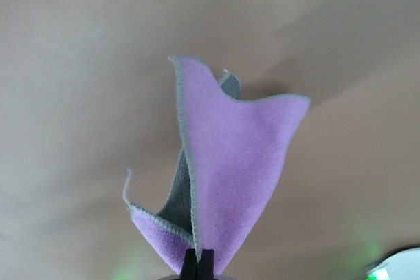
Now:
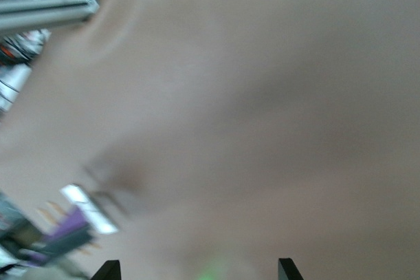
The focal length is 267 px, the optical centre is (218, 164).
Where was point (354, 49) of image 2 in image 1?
[259, 28]
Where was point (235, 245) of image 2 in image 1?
[146, 253]
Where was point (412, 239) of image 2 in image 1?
[323, 230]
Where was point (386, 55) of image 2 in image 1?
[296, 38]
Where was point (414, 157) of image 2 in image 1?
[325, 154]
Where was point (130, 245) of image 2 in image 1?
[16, 267]
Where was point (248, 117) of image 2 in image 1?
[137, 113]
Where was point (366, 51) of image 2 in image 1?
[274, 33]
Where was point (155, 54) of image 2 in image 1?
out of view
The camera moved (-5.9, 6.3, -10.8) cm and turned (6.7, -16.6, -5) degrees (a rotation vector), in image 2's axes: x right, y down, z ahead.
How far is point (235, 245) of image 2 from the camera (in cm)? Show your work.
Match in image 1: (146, 253)
Lens distortion: small
With the camera's turn undone = (146, 253) rotated by (-6.7, 16.6, 5) degrees = (215, 282)
Disparity in y = 282 - 245 = 37 px
Pixels from centre = 282 - 164 = 118 px
Depth = (focal length · move down - pixels from centre · move ahead) / disparity = (267 · 6.3 - 118 · (-10.8)) / 37 = (1682.1 - (-1274.4)) / 37 = 2956.5 / 37 = 79.9 cm
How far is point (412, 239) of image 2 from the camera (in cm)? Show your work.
Match in image 1: (323, 230)
Lens distortion: small
With the camera's turn undone = (323, 230) rotated by (-6.7, 16.6, 5) degrees = (425, 295)
Disparity in y = 295 - 239 = 56 px
Pixels from centre = 295 - 164 = 131 px
Depth = (focal length · move down - pixels from centre · move ahead) / disparity = (267 · 6.3 - 131 · (-10.8)) / 56 = (1682.1 - (-1414.8)) / 56 = 3096.9 / 56 = 55.3 cm
